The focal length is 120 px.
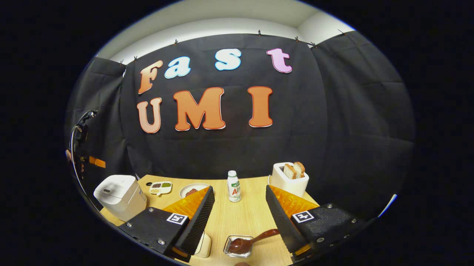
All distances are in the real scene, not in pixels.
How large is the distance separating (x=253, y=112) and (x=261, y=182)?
49.8 cm

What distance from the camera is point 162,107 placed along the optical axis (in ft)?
2.322

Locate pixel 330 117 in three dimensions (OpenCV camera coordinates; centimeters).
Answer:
(69.2, -15.7, 67.4)

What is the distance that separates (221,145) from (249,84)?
484mm

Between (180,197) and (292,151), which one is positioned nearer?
(180,197)

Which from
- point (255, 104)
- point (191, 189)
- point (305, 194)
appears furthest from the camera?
point (255, 104)

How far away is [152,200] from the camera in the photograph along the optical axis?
45.0 cm

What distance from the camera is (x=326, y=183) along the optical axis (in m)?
0.657

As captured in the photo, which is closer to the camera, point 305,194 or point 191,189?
point 305,194

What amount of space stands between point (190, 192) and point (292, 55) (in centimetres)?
130.7

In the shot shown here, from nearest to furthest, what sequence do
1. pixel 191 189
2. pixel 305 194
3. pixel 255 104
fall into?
pixel 305 194, pixel 191 189, pixel 255 104

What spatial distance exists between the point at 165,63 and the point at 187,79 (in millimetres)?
317

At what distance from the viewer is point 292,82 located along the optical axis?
0.692 metres

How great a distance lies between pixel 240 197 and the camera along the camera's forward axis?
1.628 feet

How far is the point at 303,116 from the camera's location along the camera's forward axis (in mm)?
729

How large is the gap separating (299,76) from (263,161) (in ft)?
2.492

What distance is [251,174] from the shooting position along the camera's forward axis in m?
0.796

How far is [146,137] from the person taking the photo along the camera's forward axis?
74.4cm

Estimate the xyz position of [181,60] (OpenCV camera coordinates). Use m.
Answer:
(-0.431, -0.650, 0.639)

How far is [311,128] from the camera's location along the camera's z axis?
2.410 ft

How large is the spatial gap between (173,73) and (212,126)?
56.2cm

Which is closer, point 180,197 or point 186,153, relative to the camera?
point 180,197

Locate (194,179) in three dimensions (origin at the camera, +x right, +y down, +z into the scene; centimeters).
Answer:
(-31.3, 35.4, 75.5)
